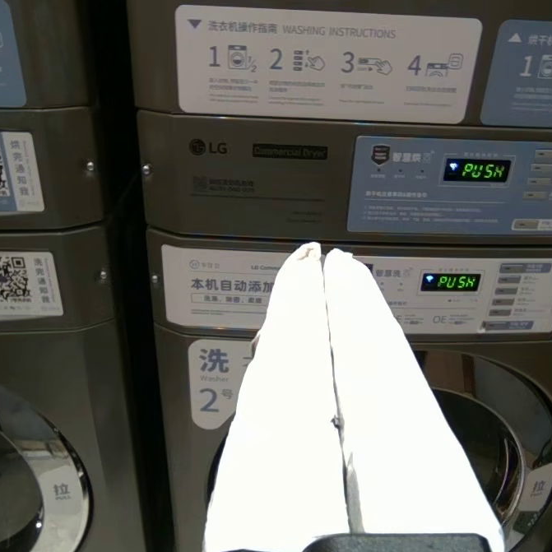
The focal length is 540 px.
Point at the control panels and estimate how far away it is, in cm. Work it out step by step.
Position in the image: (478, 185)
Edge pixels: (481, 235), (484, 140)
Apparent span = sqrt((484 - 481)^2 + (235 - 140)^2) = 95 px
Actual span: about 10.5 cm
Depth = focal length * actual span / apparent span = 540 * 10.5 / 95 = 59.7 cm
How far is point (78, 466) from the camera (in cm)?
79.2
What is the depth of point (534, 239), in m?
0.613
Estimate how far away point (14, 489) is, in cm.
80.6
